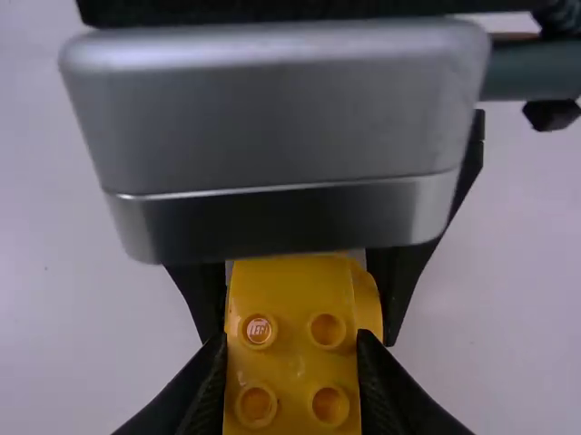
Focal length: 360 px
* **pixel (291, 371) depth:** 8 cm
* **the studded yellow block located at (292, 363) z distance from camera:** 8 cm
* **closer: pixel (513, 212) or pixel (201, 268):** pixel (201, 268)
